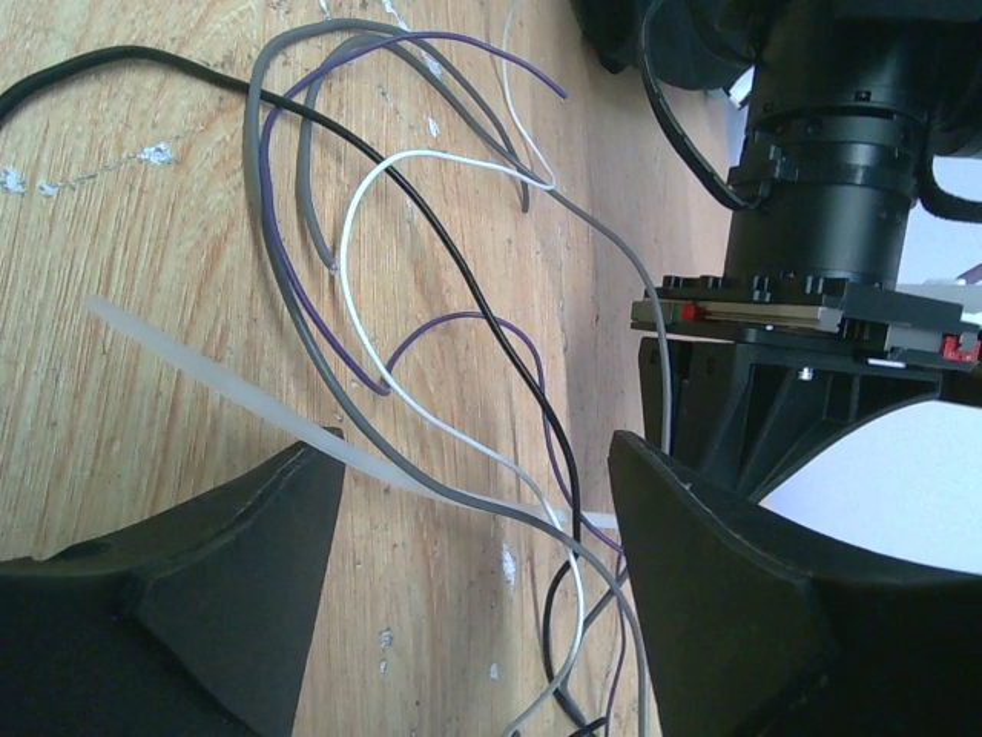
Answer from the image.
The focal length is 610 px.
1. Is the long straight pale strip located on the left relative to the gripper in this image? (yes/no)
Yes
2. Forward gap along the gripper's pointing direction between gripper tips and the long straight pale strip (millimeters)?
5 millimeters
